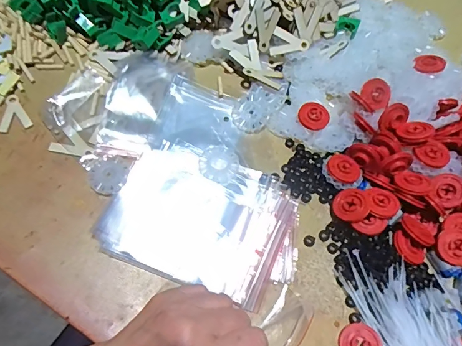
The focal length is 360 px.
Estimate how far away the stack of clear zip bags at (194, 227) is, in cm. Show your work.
Edge pixels: (111, 200), (293, 272)
Physical span ~ 18.0 cm
Span in the image = sqrt((293 - 111)**2 + (272 - 200)**2) = 196 px
Distance = focal length * physical span / span in the image = 360 * 18.0 / 196 = 33.1 cm
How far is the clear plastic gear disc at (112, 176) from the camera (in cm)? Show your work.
Edge pixels: (87, 171), (129, 171)
Physical span ~ 4.0 cm
Span in the image = 129 - 87 = 42 px
Distance = focal length * physical span / span in the image = 360 * 4.0 / 42 = 34.3 cm
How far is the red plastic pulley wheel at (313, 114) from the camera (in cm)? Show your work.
Edge pixels: (297, 116), (330, 116)
Physical span ~ 3.5 cm
Span in the image = 330 - 297 = 33 px
Distance = focal length * physical span / span in the image = 360 * 3.5 / 33 = 38.2 cm
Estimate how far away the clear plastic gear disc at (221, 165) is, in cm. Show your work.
Edge pixels: (199, 165), (239, 165)
Physical span ~ 4.0 cm
Span in the image = 239 - 199 = 40 px
Distance = focal length * physical span / span in the image = 360 * 4.0 / 40 = 36.0 cm
